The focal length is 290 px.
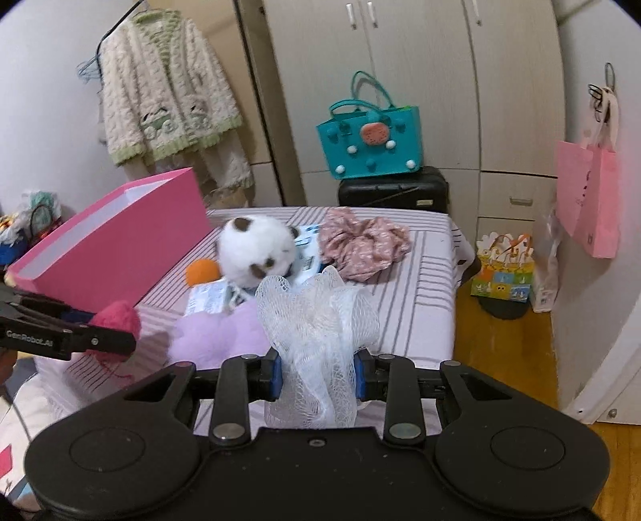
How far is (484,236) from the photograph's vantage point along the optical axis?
1.024 m

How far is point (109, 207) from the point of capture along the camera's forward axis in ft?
1.455

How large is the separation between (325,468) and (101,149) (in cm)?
175.7

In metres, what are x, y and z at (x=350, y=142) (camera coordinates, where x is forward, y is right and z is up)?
(0.832, 0.105, 0.412)

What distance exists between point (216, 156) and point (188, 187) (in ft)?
3.102

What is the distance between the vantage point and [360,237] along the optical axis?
0.922 ft

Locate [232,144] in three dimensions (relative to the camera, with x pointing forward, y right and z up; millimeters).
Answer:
(1202, -370, 598)

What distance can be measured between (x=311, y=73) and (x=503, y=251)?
0.945 meters

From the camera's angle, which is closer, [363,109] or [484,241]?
[363,109]

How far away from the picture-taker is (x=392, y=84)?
0.819 metres

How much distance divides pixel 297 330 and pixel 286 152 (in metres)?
1.250

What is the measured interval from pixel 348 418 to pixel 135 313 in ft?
0.665

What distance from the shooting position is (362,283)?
28.1 centimetres

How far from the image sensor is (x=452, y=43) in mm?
655

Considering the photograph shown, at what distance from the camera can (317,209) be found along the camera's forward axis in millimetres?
444

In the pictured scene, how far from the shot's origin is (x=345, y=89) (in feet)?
2.884

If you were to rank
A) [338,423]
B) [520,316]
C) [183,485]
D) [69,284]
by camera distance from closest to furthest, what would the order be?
[183,485]
[338,423]
[69,284]
[520,316]

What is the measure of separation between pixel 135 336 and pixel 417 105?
1.008 metres

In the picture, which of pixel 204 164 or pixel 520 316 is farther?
pixel 204 164

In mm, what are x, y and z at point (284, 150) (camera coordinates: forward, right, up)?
(1213, -138, 560)

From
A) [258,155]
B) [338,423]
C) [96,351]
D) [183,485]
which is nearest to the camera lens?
[183,485]

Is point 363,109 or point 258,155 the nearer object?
point 363,109

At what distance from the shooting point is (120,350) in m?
0.184
